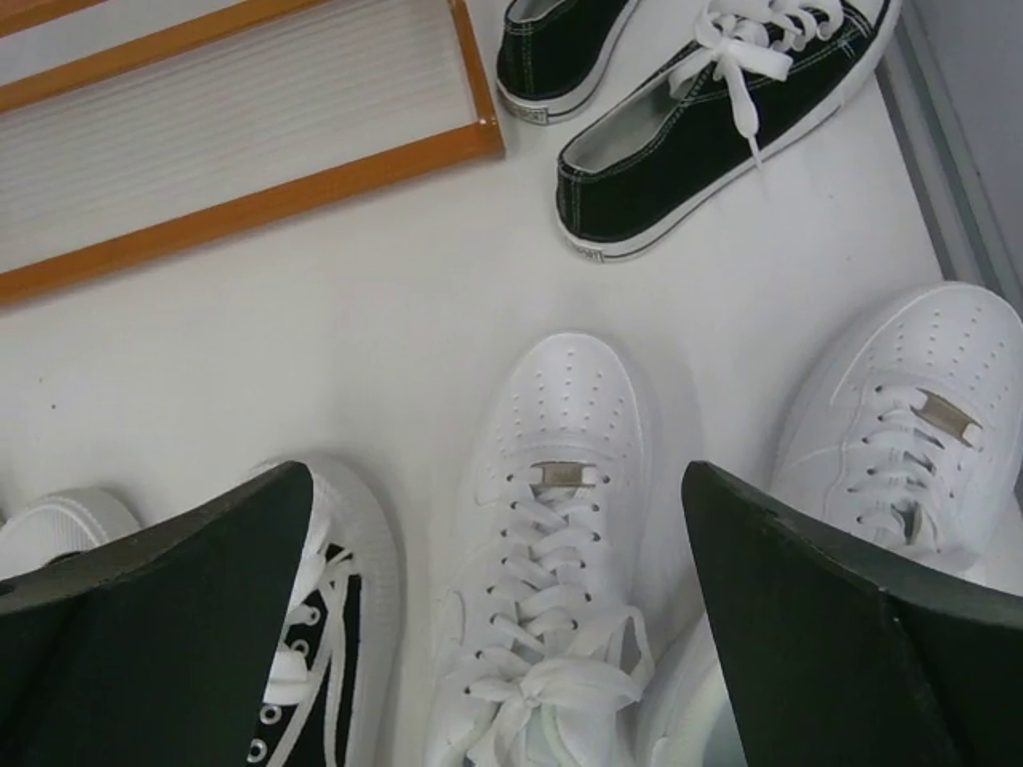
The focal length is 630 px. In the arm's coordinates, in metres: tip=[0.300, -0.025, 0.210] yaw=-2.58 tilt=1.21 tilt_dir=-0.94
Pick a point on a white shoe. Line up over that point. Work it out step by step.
White shoe: at (544, 560)
Going straight down, the gripper lands at: (548, 529)
Error right in the picture ≈ -0.002 m
Error up in the picture ≈ -0.012 m
Picture right, in the arm's axes = (cos(yaw), sin(yaw)) = (cos(-2.58), sin(-2.58)) = (-0.846, -0.533)
Picture up, in the arm's axes = (-sin(yaw), cos(yaw)) = (0.533, -0.846)
Move = error right * picture right + error up * picture up = -0.002 * (-0.846, -0.533) + (-0.012) * (0.533, -0.846) = (-0.005, 0.011) m
Goal = tip + move = (0.300, -0.025) + (-0.005, 0.011) = (0.295, -0.014) m
Distance to move = sqrt((-0.005)^2 + 0.011^2) = 0.012 m
Lined up before moving (within 0.02 m)? 0.012 < 0.02, so yes
